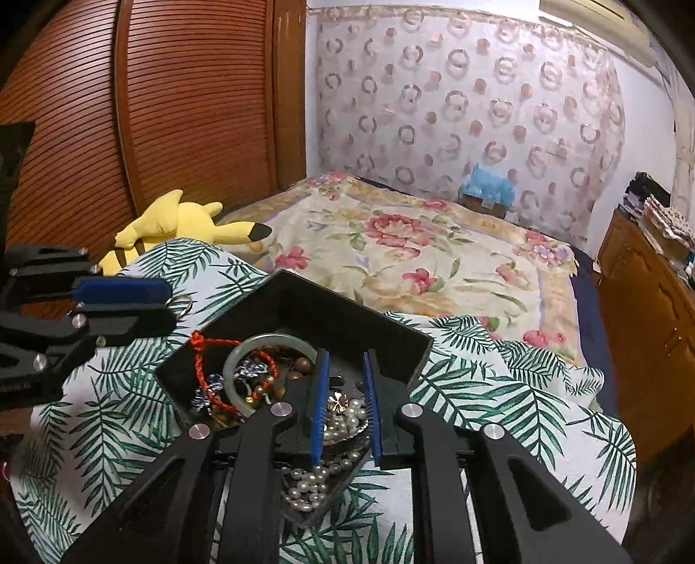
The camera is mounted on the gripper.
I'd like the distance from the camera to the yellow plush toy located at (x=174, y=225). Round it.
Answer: The camera is 56 centimetres from the yellow plush toy located at (x=174, y=225).
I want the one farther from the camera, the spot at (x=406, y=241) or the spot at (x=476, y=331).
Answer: The spot at (x=406, y=241) is the farther one.
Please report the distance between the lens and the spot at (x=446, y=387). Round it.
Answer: Maybe 19 centimetres.
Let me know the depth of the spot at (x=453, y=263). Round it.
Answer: I'd estimate 82 centimetres.
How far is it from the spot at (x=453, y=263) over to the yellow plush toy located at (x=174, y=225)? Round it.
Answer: That's roughly 83 centimetres.
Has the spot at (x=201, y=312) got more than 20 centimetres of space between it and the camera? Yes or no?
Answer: Yes.
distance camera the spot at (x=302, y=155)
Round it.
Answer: I'd estimate 209 centimetres.
